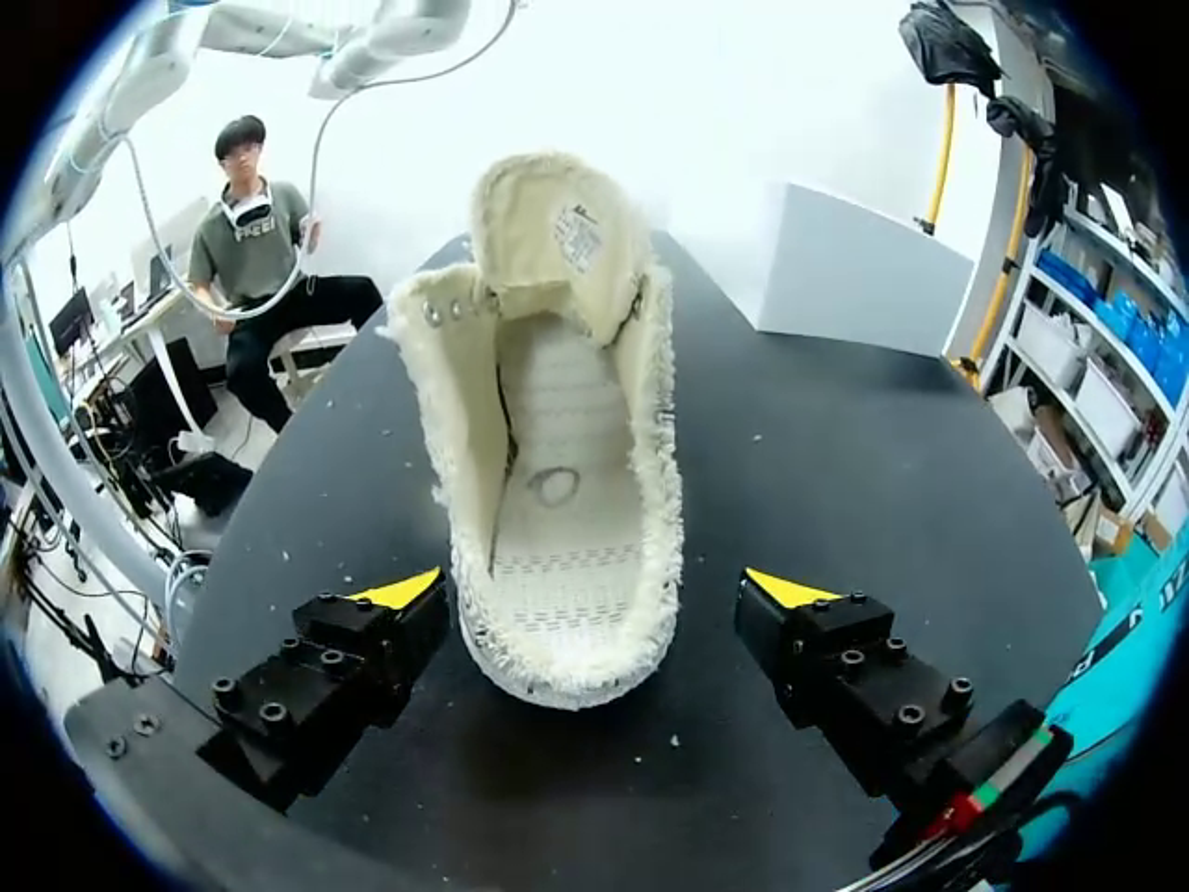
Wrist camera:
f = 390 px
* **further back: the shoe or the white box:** the white box
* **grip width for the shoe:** 78 mm
